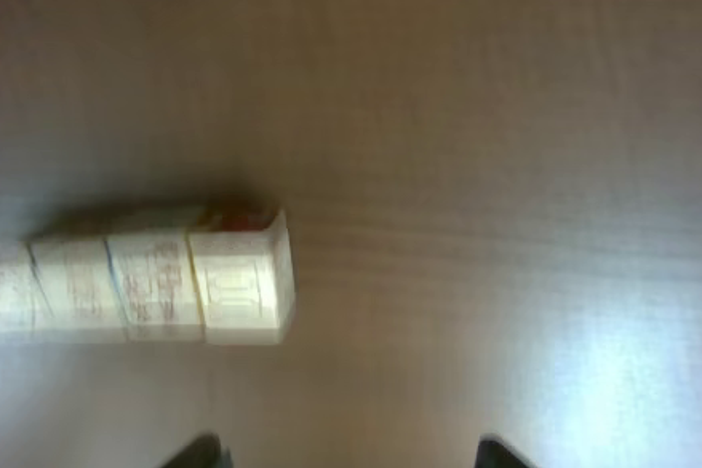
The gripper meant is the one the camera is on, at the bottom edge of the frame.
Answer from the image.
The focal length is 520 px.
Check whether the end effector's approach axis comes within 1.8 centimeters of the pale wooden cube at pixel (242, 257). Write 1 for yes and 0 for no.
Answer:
0
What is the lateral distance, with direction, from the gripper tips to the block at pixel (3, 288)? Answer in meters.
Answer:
Left 0.135 meters
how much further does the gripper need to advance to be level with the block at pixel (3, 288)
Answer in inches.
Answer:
4.3 inches
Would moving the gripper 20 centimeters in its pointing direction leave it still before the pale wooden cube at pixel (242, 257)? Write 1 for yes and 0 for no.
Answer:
0
